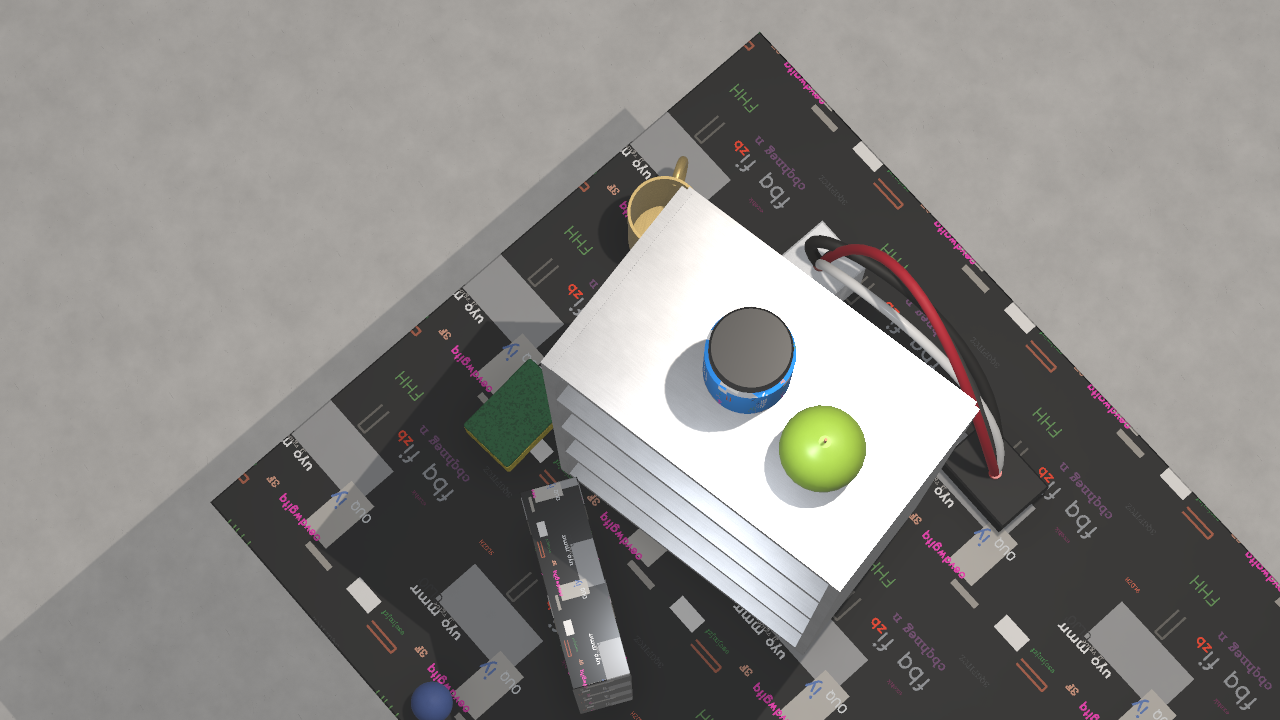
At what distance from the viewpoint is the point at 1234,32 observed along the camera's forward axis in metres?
3.810

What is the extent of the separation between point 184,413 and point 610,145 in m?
0.696

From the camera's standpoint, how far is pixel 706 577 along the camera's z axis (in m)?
2.797

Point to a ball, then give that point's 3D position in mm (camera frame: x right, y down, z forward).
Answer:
(431,701), at (-211, 346, 2740)

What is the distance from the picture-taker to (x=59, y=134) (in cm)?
378.5

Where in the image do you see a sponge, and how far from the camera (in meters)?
(513, 417), 2.806 meters

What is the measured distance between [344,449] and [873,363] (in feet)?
2.469

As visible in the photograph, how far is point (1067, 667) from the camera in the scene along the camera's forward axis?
9.146ft

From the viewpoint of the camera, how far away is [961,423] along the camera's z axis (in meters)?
2.277

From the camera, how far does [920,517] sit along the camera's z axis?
2.820 m

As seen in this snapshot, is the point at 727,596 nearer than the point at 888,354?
No

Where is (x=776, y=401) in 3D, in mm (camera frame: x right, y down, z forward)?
(114, 35, 2263)

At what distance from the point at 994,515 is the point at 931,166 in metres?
1.076

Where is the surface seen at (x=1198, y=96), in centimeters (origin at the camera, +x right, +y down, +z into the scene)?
(78.3, -36.9, 379.1)

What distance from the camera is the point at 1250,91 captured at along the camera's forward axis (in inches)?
149.29

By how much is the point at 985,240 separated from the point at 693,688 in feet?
3.833

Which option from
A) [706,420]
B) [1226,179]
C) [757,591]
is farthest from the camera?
[1226,179]

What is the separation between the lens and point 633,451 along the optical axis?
2411 millimetres

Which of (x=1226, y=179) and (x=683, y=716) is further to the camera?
(x=1226, y=179)
